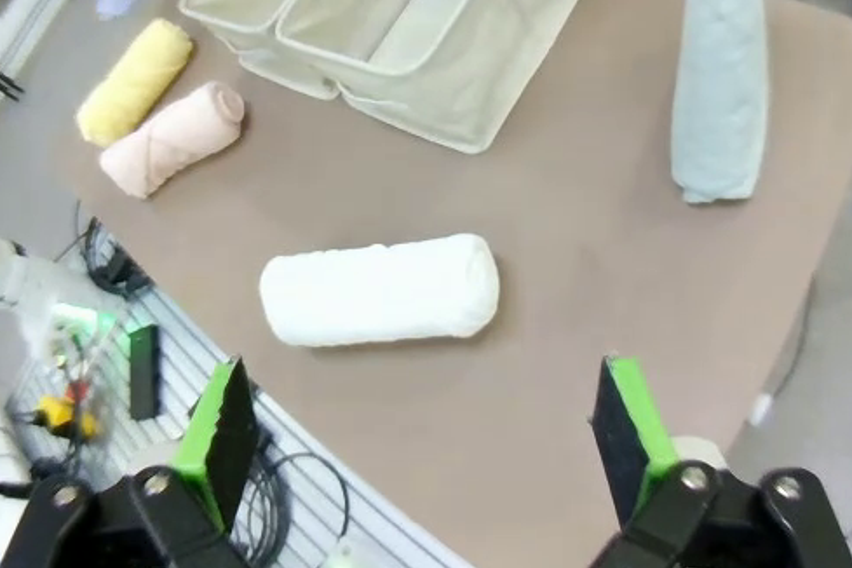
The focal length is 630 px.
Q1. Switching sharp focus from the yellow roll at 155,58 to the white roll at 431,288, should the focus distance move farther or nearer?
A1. Nearer.

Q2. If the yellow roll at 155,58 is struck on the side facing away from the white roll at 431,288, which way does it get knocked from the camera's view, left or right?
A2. Right.

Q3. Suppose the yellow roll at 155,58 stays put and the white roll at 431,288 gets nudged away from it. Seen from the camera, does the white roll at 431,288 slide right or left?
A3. Right.

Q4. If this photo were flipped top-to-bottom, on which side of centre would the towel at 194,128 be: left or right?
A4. Left.

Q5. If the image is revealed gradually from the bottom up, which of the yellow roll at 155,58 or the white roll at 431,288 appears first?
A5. The white roll.

